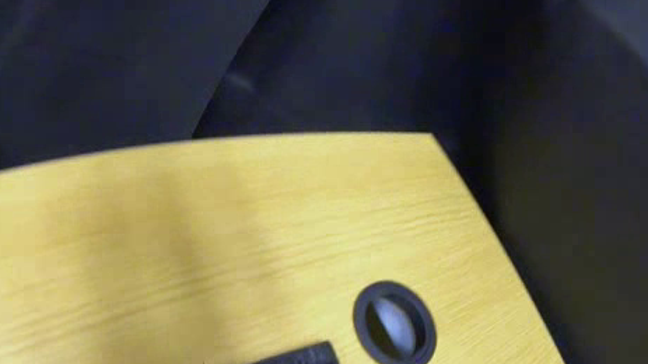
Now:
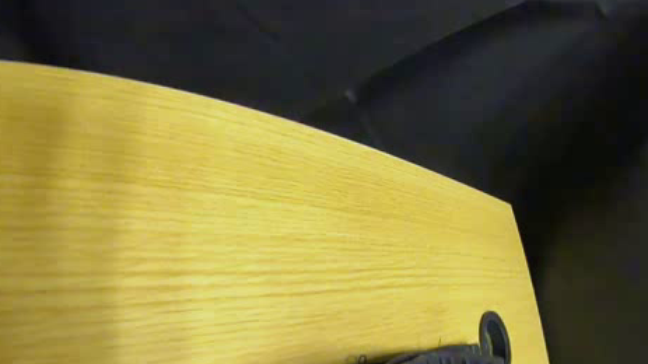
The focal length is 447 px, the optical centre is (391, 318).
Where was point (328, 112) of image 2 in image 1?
[224, 108]
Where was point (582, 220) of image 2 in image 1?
[513, 122]
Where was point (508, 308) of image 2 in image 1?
[430, 265]
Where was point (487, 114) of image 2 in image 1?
[374, 44]
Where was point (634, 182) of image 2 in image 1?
[554, 52]
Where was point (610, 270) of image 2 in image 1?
[572, 175]
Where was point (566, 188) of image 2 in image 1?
[484, 91]
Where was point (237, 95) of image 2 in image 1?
[149, 124]
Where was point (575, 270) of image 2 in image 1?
[530, 188]
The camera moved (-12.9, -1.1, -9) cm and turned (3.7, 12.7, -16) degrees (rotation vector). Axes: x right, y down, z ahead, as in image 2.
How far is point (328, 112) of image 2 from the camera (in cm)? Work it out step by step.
Match in image 1: (224, 108)
Lens distortion: too large to triangulate
Depth ≈ 56.6 cm
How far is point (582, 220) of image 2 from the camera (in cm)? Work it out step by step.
Match in image 1: (513, 122)
Lens distortion: too large to triangulate
Depth ≈ 40.9 cm
